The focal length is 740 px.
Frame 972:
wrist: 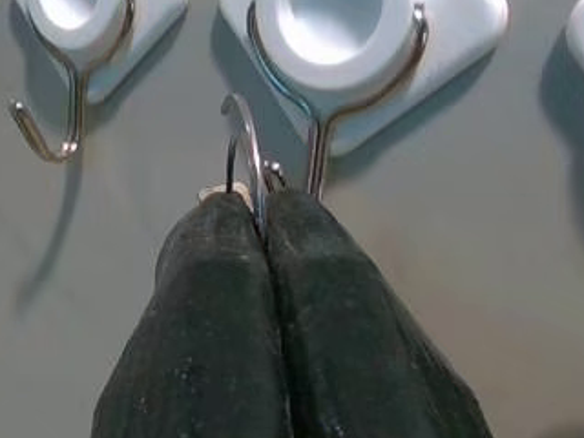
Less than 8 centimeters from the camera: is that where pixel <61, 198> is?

nope

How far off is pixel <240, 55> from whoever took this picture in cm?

13.9

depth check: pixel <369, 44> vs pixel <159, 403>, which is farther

pixel <369, 44>

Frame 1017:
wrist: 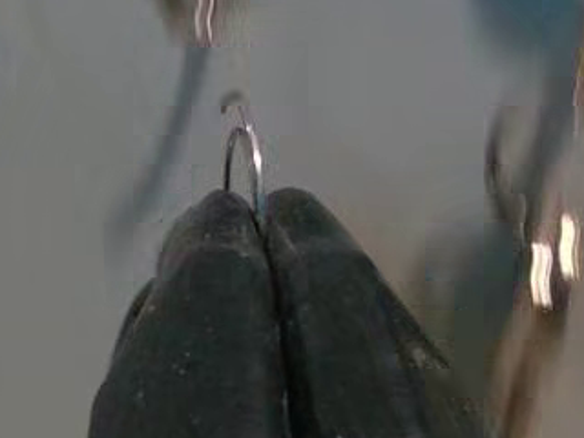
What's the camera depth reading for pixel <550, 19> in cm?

10.4

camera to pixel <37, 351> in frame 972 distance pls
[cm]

18.7

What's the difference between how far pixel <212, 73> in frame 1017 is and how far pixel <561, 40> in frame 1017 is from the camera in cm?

2.7

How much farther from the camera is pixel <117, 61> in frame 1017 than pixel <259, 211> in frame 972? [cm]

3.4

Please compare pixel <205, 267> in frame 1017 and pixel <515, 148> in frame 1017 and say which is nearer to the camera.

pixel <205, 267> in frame 1017

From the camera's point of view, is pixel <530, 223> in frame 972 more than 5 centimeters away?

yep

